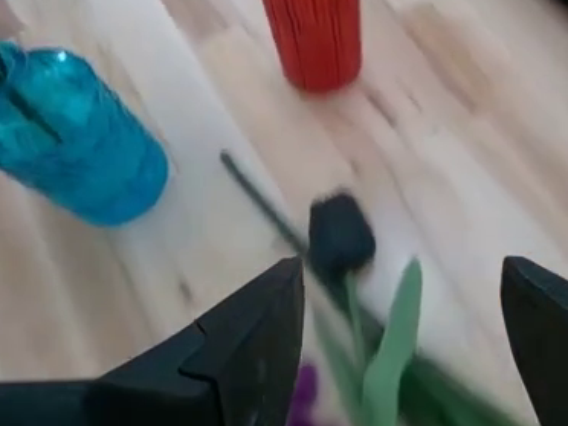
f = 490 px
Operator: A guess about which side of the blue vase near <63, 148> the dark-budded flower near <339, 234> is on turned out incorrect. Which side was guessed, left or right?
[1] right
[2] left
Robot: [2] left
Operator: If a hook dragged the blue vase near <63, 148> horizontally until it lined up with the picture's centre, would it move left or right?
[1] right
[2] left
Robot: [1] right
